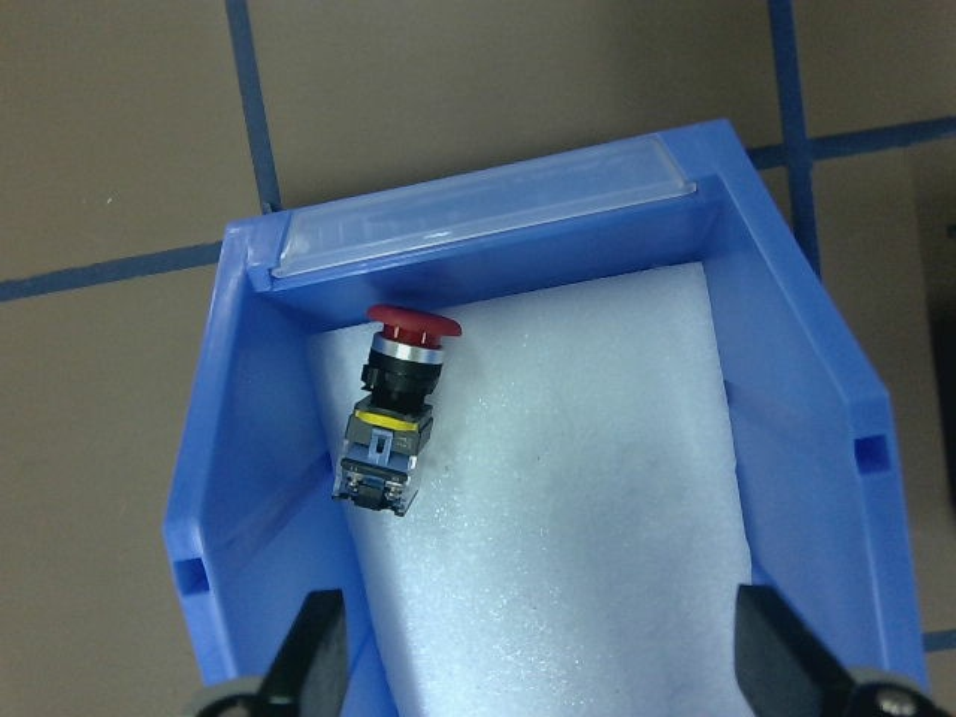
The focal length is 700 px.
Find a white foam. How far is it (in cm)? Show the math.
Pixel: (565, 560)
Opposite edges: (356, 542), (736, 486)
Size in pixels = sqrt((736 - 356)**2 + (542 - 486)**2) = 384 px
Real size ~ 16.5 cm
Distance = focal length * real size / size in pixels = 700 * 16.5 / 384 = 30.1 cm
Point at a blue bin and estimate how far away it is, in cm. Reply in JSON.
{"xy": [257, 534], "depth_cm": 23.3}
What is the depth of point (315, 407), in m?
0.296
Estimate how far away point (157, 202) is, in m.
0.313
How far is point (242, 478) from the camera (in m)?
0.230
